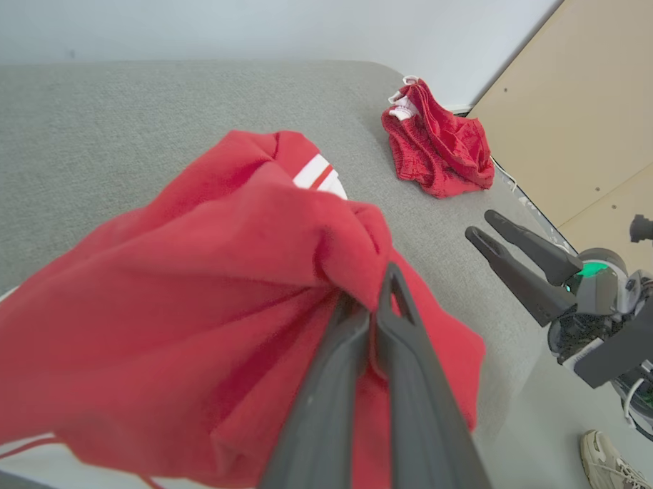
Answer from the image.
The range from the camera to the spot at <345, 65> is 51 centimetres.
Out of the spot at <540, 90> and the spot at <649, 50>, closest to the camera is the spot at <649, 50>.
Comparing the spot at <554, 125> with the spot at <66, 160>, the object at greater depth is the spot at <554, 125>.
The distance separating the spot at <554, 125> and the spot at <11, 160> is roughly 125 centimetres.
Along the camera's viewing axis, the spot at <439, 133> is 39 centimetres out.
